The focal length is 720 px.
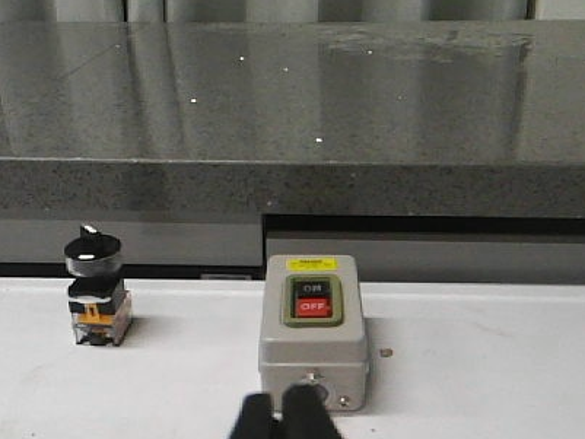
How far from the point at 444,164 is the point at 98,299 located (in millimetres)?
244

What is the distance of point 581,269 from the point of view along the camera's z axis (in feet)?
1.74

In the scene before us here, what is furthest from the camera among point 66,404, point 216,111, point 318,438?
point 216,111

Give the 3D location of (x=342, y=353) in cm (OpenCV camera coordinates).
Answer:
(2.6, 7.1, 37.8)

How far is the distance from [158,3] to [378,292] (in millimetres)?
705

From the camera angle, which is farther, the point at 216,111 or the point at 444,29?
the point at 444,29

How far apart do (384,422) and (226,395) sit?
9.1cm

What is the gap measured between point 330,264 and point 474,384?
0.11m

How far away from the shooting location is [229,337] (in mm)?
469

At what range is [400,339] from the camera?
0.47 meters

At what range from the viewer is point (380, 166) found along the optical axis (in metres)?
0.49

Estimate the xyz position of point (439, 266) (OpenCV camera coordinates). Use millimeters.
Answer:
(109, 35, 536)

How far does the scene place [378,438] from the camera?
37.9cm

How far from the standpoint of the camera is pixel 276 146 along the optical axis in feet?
1.73

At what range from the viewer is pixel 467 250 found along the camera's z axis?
529mm

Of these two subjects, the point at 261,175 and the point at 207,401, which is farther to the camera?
the point at 261,175

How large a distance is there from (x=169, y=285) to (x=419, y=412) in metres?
0.22

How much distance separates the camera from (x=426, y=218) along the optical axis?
52.2 cm

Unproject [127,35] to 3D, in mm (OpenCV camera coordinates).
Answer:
(-220, -245, 967)

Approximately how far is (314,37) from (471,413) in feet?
2.14

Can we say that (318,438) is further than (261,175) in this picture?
No

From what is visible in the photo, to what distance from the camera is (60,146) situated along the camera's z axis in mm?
530

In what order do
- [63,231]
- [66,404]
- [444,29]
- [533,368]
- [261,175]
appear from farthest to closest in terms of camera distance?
1. [444,29]
2. [63,231]
3. [261,175]
4. [533,368]
5. [66,404]
